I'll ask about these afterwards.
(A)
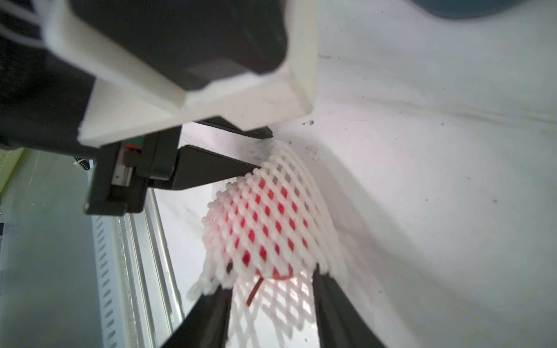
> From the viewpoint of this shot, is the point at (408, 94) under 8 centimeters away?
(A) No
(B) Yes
A
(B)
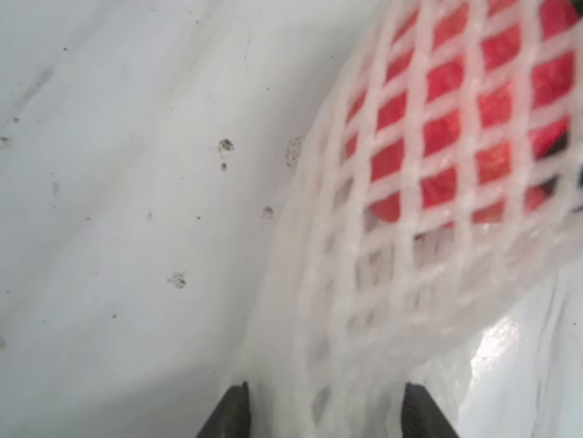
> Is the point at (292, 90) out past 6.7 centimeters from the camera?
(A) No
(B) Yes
B
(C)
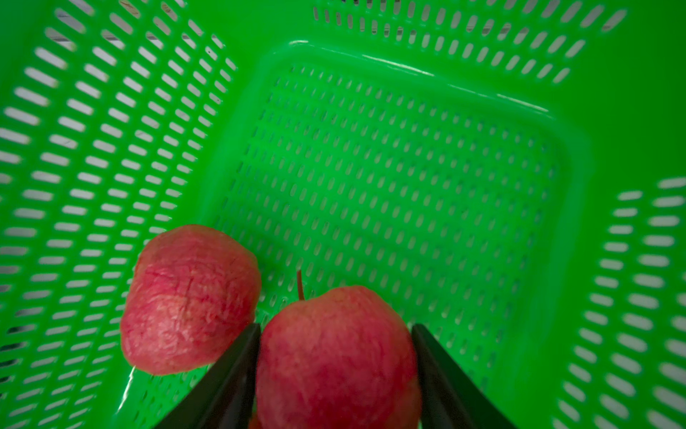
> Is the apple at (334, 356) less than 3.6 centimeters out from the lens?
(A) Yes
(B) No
B
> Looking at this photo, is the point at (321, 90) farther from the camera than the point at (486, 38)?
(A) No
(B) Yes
B
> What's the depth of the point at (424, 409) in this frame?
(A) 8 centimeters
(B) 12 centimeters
A
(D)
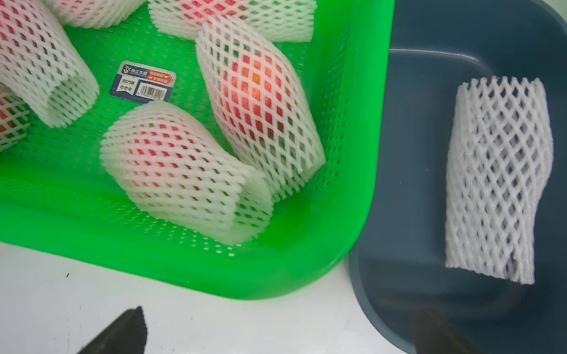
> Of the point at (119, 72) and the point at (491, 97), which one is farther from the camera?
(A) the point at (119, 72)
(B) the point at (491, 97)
A
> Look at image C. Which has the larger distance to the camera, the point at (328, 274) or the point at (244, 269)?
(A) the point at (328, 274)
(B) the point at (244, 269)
A
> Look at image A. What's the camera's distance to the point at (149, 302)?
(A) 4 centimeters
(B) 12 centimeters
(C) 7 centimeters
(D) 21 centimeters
D
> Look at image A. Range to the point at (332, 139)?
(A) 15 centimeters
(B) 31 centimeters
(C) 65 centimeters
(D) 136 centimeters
A
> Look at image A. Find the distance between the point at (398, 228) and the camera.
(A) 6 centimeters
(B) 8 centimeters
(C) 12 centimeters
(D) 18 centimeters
C
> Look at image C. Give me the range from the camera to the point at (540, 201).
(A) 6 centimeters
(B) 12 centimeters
B
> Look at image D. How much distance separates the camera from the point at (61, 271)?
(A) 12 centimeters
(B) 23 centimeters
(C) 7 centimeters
B
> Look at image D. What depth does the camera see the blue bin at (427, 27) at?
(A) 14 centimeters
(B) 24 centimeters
B
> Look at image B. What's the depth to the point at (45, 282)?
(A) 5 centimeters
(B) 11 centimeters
B
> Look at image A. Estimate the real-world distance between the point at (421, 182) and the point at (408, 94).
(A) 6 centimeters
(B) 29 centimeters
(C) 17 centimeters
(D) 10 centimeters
A
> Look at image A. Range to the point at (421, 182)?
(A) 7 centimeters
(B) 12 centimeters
B
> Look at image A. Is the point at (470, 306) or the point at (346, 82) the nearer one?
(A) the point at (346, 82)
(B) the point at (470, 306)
B
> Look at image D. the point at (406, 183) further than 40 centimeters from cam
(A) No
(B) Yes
A
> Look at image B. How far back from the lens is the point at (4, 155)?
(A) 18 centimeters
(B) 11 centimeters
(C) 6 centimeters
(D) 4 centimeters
B
